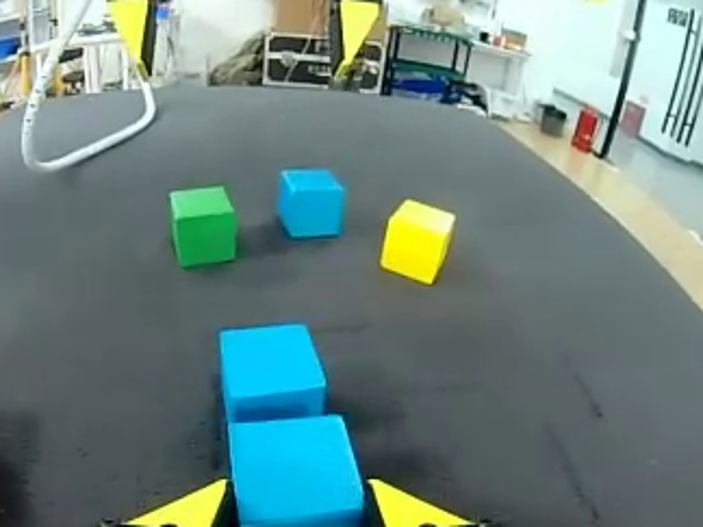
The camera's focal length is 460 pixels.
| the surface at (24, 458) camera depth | 11.8 cm |
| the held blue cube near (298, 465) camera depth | 10.0 cm |
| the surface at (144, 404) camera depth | 14.9 cm |
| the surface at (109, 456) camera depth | 12.8 cm |
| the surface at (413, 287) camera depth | 23.9 cm |
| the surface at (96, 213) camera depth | 26.1 cm |
